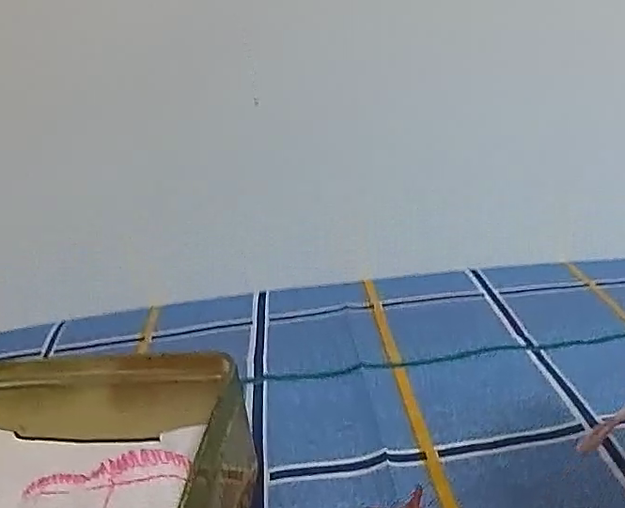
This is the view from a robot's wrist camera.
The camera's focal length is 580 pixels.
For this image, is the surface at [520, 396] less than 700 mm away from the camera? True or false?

true

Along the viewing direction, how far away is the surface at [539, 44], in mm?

399 mm from the camera.

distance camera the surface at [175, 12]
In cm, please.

Approximately 39.1 cm.

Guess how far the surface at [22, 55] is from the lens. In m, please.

Maybe 0.401 m.

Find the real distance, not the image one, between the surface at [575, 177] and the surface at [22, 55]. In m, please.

Somewhere around 0.454 m.

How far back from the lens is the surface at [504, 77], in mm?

Approximately 411 mm.

